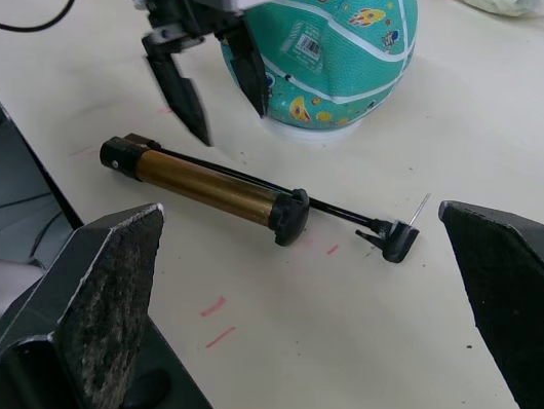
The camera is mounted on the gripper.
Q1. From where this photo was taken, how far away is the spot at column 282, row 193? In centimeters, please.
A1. 28.9 cm

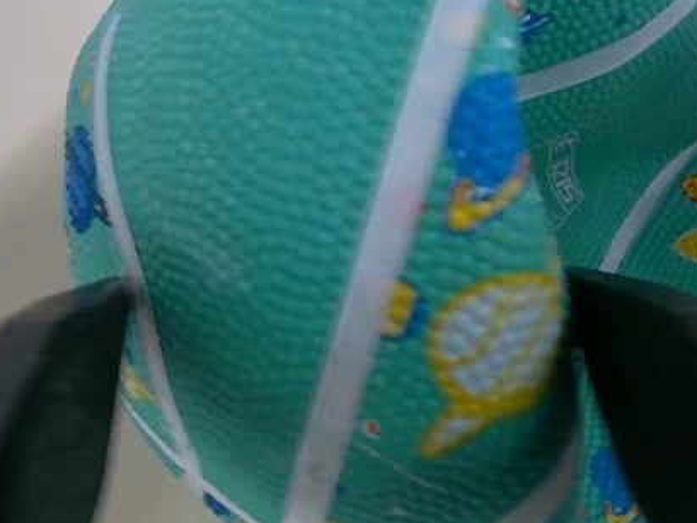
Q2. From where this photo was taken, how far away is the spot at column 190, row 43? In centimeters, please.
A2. 9.0 cm

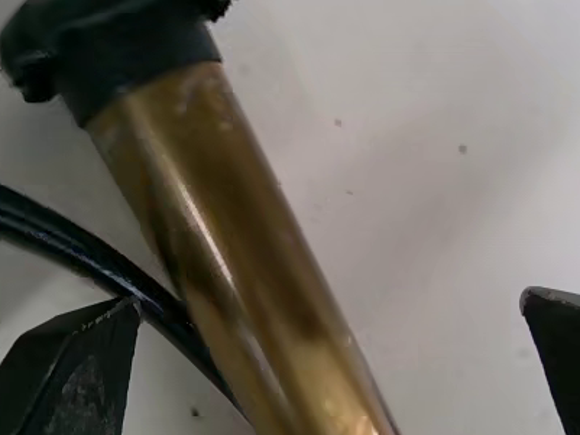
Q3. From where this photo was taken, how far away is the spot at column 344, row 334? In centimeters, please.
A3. 11.4 cm

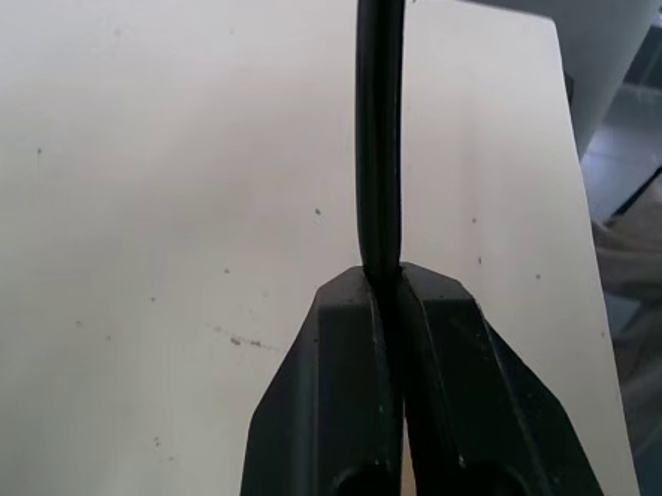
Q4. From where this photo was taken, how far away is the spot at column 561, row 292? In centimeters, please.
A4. 29.3 cm

